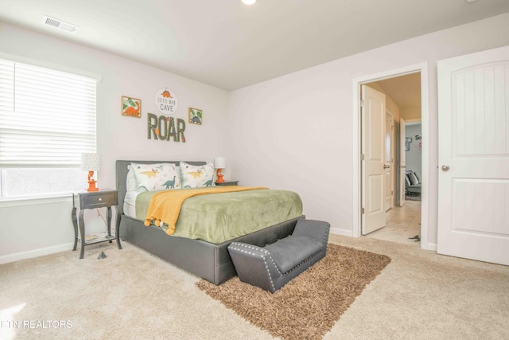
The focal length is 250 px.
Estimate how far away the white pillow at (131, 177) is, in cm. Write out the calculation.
Edges: (130, 163), (131, 191)
Actual size ≈ 38.0 cm
Size in pixels = √((131 − 130)² + (191 − 163)²) = 28 px
Distance = focal length × actual size ÷ size in pixels = 250 × 38.0 ÷ 28 = 339.3 cm
